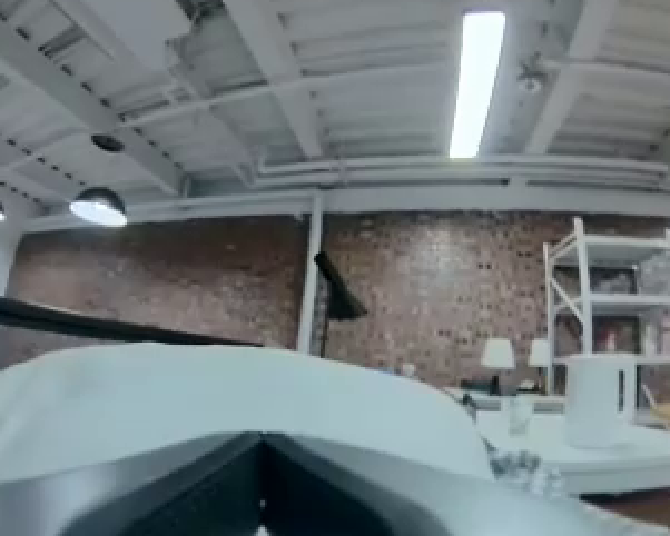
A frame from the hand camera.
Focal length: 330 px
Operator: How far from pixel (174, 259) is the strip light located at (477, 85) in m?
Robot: Approx. 3.46 m.
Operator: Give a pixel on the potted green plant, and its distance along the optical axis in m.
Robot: I don't see any potted green plant in this image.
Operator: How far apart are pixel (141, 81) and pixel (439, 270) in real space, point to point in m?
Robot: Approx. 3.11 m.
